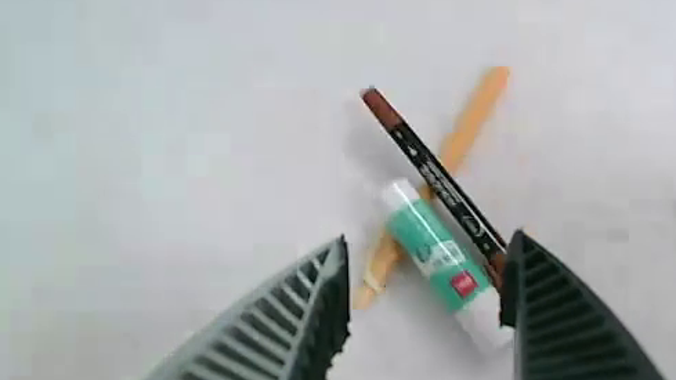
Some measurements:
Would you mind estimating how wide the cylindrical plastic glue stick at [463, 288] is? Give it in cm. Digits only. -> 1.7
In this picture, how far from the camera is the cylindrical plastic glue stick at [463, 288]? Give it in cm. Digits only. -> 23.9
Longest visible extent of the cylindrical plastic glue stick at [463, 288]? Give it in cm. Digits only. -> 7.8
